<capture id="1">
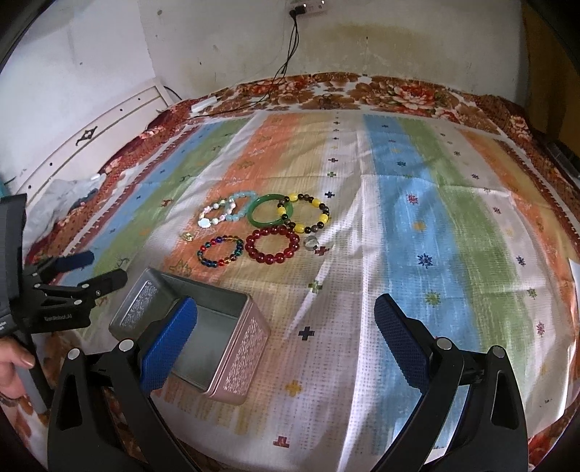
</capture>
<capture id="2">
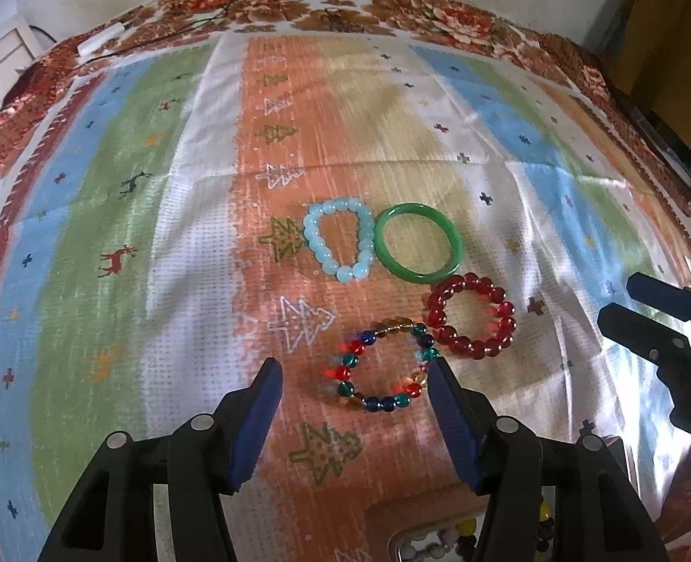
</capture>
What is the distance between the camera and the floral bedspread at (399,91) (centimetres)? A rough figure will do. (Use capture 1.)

about 68 cm

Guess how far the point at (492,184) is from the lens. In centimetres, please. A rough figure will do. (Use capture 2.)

about 28 cm

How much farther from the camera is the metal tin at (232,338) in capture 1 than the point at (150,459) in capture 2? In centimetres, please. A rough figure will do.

8 cm

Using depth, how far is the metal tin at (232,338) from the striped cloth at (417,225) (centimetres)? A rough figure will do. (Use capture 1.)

about 28 cm

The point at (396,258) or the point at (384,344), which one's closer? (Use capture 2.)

the point at (384,344)

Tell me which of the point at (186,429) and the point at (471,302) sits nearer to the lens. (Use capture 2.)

the point at (186,429)

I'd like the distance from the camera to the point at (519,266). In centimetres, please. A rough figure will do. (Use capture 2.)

about 24 cm

